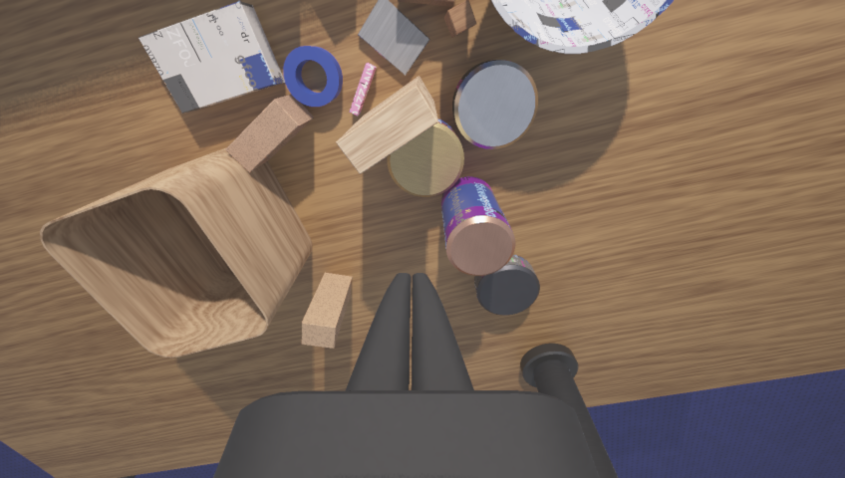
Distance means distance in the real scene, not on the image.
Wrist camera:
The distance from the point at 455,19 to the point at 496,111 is 9.2 centimeters.
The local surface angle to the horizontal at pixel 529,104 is 2°.
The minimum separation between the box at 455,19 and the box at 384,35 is 2.0 centimeters.
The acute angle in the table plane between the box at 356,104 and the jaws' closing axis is 66°.
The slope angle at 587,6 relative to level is 62°.
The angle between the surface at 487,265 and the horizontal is 0°.
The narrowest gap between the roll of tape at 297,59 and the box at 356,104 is 1.8 centimeters.
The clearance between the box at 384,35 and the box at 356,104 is 1.3 centimeters.
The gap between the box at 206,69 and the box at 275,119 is 1.3 centimeters.
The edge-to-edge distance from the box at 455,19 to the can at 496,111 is 3.3 centimeters.
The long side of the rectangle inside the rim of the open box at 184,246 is 16.2 centimeters.
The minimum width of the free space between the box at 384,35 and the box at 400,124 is 0.8 centimeters.
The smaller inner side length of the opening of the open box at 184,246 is 14.0 centimeters.
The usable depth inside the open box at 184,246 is 14.7 centimeters.
